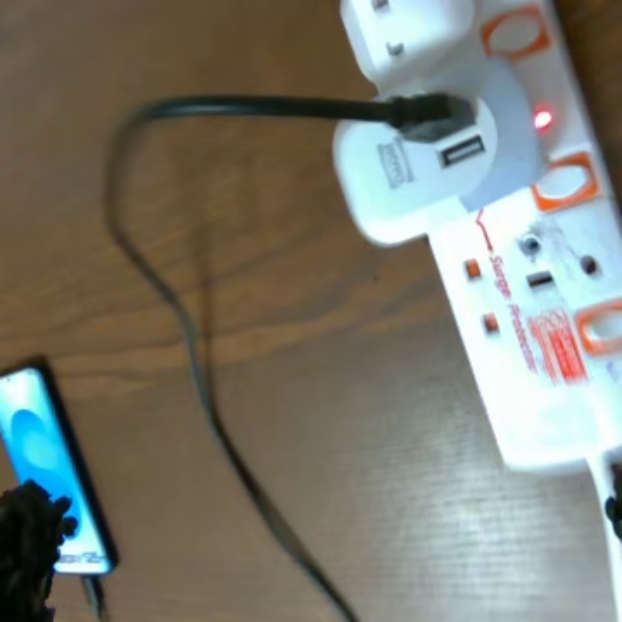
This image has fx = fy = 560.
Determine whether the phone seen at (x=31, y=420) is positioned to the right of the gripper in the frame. No.
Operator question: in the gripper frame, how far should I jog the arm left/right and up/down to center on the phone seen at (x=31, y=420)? Left by 20.3 cm, down by 16.8 cm.
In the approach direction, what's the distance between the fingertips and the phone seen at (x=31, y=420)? 25.7 cm.
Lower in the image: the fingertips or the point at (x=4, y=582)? The point at (x=4, y=582).
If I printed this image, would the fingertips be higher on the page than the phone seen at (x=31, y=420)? No.
